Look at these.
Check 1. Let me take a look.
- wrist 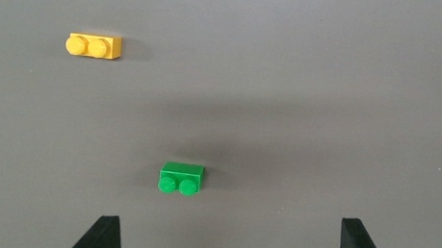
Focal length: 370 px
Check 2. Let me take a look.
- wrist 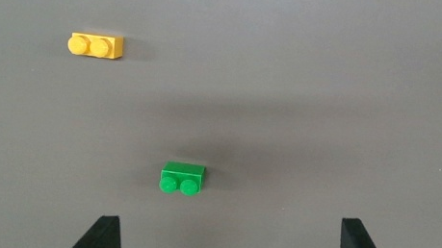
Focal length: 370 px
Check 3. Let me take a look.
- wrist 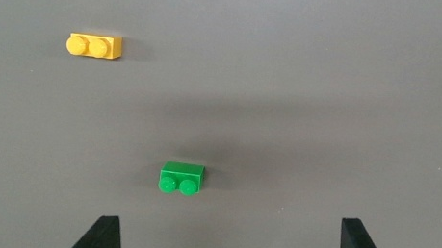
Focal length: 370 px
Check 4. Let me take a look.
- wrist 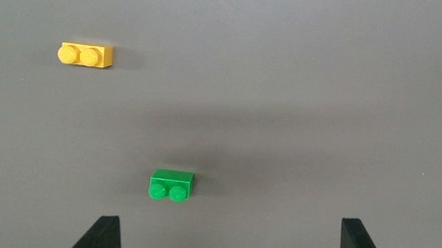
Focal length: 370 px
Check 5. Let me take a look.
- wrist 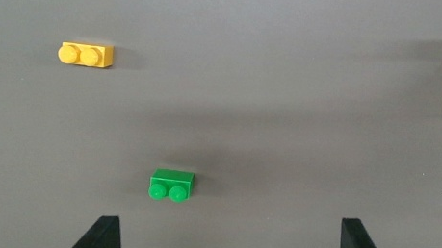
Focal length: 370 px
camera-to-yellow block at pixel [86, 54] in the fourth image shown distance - 54.2 centimeters
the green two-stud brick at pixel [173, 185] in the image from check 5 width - 6.7 centimeters
